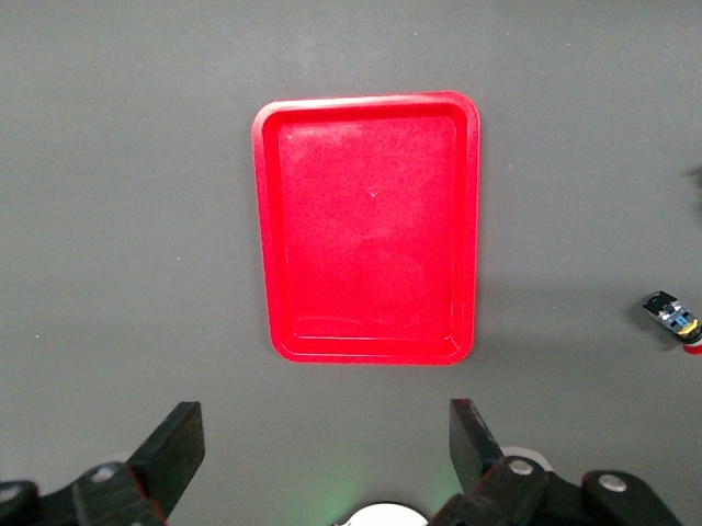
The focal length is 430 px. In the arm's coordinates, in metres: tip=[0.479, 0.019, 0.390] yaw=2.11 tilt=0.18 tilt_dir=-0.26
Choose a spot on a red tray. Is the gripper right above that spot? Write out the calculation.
Red tray: pixel (366, 180)
Going straight down, the gripper lands at: (386, 249)
Error right in the picture ≈ -0.023 m
Error up in the picture ≈ 0.088 m
Picture right, in the arm's axes = (cos(yaw), sin(yaw)) = (cos(2.11), sin(2.11)) = (-0.513, 0.858)
Picture up, in the arm's axes = (-sin(yaw), cos(yaw)) = (-0.858, -0.513)
Move = error right × picture right + error up × picture up = -0.023 × (-0.513, 0.858) + 0.088 × (-0.858, -0.513) = (-0.064, -0.065) m
Goal = tip + move = (0.479, 0.019) + (-0.064, -0.065) = (0.415, -0.046) m
Length of the move = √((-0.064)² + (-0.065)²) = 0.091 m
Lined up (within 0.02 m)? 0.091 ≥ 0.02, so no
